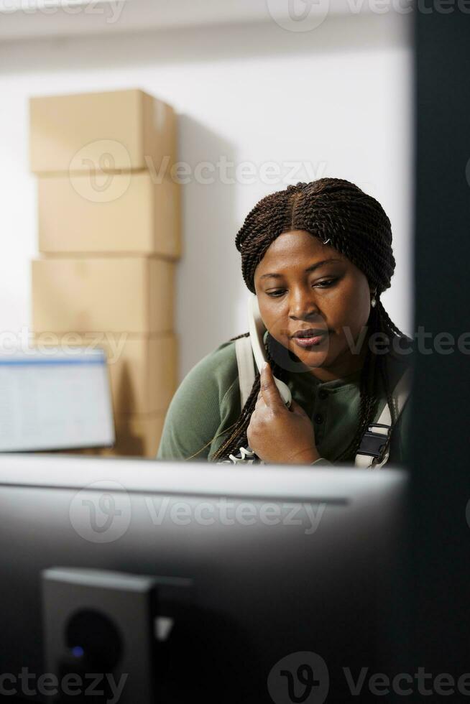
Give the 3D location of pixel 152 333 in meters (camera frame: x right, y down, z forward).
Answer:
(-0.33, -0.07, 2.84)

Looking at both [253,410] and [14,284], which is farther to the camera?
[14,284]

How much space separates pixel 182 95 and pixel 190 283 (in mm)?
787

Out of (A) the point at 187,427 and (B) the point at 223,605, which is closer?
(B) the point at 223,605

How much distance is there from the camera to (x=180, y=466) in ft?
1.59

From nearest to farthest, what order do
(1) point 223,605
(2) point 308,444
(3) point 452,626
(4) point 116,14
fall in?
(3) point 452,626 < (1) point 223,605 < (2) point 308,444 < (4) point 116,14

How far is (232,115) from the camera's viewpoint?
292cm

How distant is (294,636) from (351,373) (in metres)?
0.72

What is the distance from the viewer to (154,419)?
113 inches

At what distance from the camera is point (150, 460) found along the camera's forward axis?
19.4 inches

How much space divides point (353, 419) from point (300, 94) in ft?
6.84

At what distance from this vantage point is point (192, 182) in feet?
9.84

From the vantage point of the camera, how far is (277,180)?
2928mm

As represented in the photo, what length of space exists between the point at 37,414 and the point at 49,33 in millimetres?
1630

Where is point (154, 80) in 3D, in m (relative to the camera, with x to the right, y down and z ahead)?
(-0.34, -1.14, 2.96)

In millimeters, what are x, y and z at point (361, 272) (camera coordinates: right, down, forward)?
(200, -125, 1109)

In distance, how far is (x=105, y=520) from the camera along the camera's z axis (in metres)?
0.48

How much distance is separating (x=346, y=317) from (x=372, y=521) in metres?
0.67

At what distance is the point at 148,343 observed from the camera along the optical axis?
280cm

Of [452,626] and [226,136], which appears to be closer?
[452,626]

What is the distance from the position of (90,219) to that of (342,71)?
116 cm

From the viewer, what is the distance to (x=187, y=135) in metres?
2.97

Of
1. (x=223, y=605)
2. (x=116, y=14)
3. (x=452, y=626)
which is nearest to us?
(x=452, y=626)
